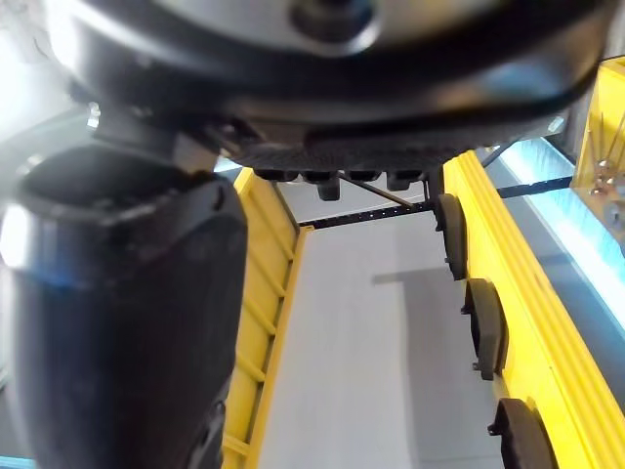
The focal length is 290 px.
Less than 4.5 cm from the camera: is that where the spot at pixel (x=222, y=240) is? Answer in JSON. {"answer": false}
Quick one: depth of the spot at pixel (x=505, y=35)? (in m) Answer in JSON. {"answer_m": 0.045}
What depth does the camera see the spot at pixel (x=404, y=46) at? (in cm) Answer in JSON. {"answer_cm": 4.6}
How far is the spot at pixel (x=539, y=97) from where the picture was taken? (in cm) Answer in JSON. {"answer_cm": 5.1}
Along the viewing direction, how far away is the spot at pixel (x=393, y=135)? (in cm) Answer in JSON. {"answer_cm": 5.6}
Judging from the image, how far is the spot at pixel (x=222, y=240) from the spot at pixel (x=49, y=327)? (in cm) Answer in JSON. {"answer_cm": 3.0}
